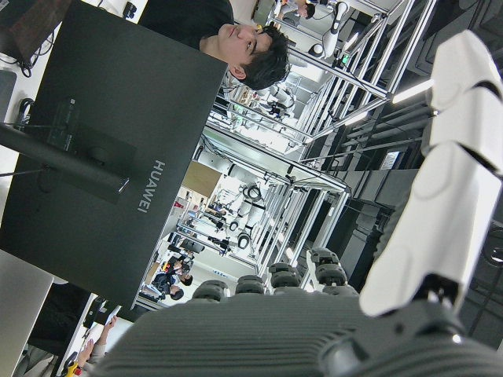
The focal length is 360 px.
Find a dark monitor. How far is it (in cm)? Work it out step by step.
Location: (142, 89)
Opposite edges: (55, 274), (150, 31)
Span in the image = sqrt((150 - 55)**2 + (274 - 31)**2) = 261 px
Actual span ~ 52.3 cm
Depth = focal length * actual span / span in the image = 360 * 52.3 / 261 = 72.1 cm
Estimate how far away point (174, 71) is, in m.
0.663
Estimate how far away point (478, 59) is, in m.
0.100
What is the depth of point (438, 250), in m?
0.080
